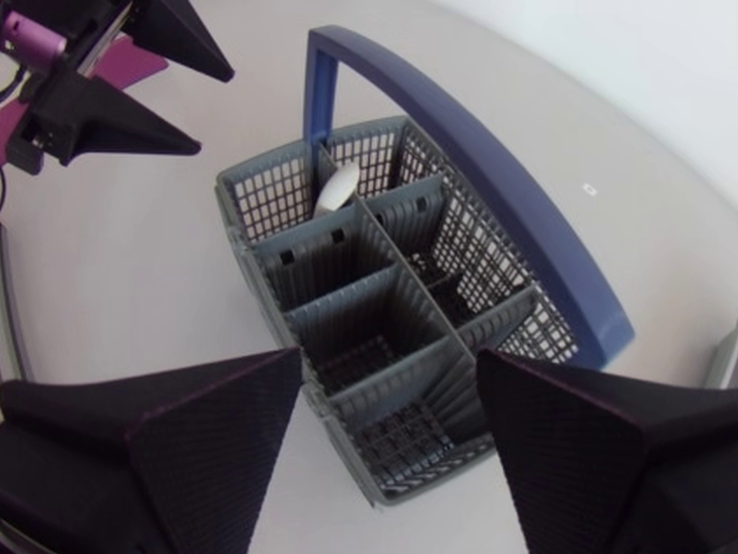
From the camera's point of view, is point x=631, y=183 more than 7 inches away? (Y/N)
Y

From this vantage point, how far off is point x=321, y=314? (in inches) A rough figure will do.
9 inches

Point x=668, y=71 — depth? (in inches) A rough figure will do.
18 inches

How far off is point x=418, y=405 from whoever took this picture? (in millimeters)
280 millimeters

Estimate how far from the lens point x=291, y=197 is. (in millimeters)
292 millimeters

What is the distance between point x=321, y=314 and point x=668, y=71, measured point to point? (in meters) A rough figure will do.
0.66 meters

